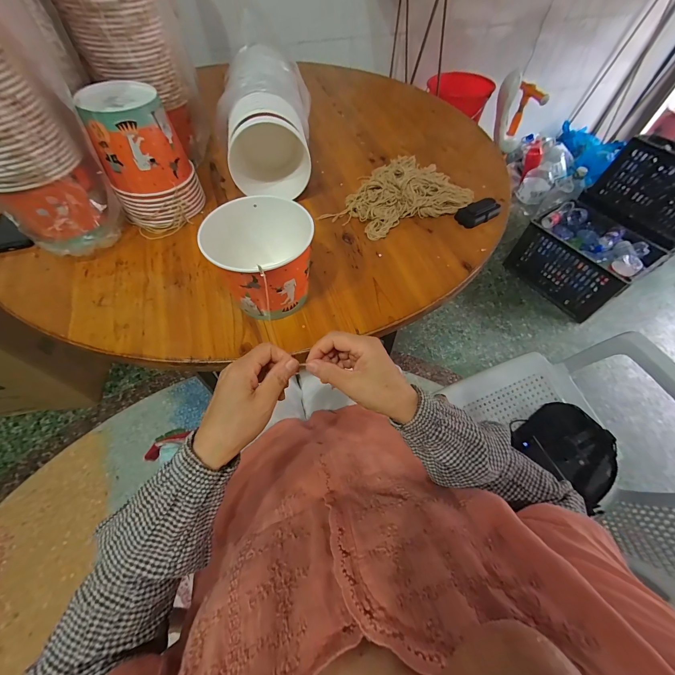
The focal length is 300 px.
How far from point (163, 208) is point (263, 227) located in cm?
25.5

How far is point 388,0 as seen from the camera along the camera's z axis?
124.1 centimetres

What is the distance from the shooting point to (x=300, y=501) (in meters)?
0.349

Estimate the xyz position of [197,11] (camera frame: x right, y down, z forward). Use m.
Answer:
(-0.522, -1.215, 1.115)

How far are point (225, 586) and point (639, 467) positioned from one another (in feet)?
5.004

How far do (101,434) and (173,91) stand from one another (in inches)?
45.73

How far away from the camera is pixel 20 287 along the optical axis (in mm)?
545

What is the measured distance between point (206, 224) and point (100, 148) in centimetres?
27.3

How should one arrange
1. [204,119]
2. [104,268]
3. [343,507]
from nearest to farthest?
[343,507]
[104,268]
[204,119]

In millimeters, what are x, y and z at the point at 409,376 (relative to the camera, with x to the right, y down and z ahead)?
(306, 166, 1281)

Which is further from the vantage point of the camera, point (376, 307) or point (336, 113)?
point (336, 113)

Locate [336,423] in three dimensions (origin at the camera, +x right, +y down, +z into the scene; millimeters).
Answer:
(-3, 159, 549)

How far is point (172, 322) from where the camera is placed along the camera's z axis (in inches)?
19.97

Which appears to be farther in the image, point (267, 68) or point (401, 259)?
point (267, 68)

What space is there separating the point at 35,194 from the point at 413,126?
0.932 metres

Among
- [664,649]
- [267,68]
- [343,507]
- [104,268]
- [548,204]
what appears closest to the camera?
[664,649]

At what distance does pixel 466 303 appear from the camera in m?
1.514

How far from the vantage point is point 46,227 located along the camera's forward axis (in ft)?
1.753

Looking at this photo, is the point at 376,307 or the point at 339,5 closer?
the point at 376,307

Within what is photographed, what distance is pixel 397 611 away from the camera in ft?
0.689

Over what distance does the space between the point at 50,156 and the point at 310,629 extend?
708 mm

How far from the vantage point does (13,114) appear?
0.423 metres

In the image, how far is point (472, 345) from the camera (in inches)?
54.25
